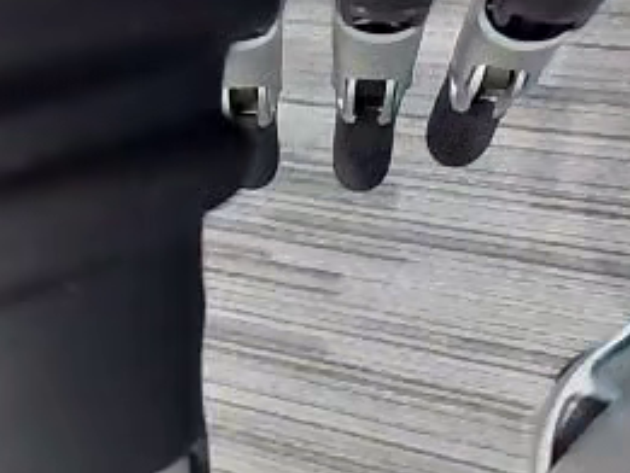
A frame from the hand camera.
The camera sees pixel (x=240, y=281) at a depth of 69cm.
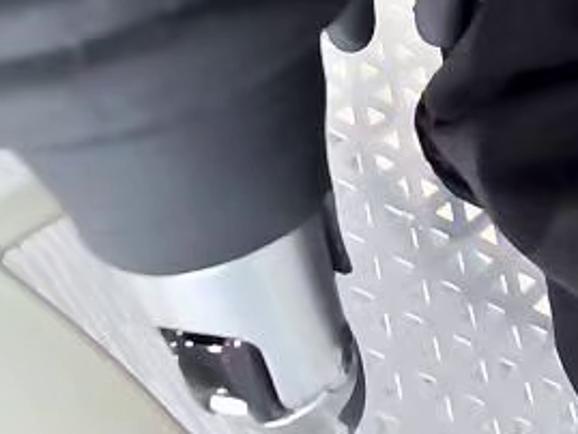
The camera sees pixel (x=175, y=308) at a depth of 7cm.
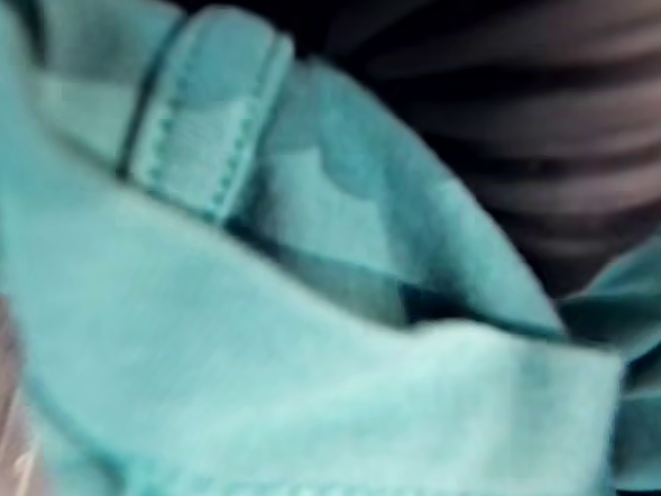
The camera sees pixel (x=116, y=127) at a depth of 7cm.
